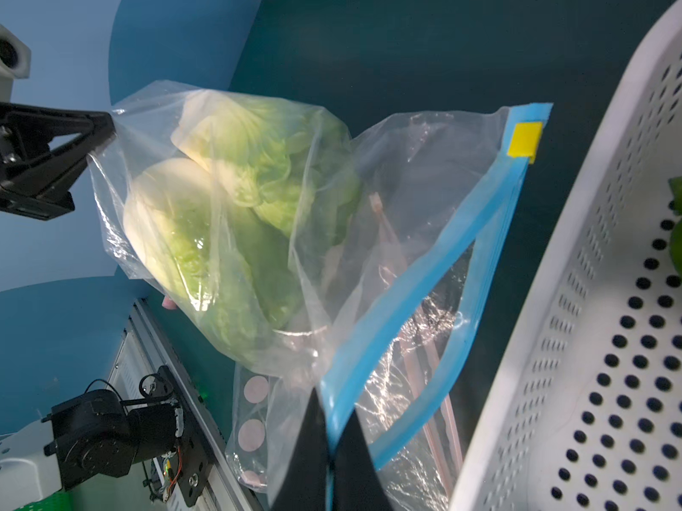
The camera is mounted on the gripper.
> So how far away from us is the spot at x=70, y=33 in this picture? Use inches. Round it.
Around 16 in
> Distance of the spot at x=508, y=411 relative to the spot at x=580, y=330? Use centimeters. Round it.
Around 9 cm
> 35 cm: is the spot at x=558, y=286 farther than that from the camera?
Nope
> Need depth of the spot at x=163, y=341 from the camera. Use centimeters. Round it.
Around 52 cm
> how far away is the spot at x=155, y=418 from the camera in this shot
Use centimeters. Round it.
Around 39 cm
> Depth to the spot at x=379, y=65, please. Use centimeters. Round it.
Around 35 cm
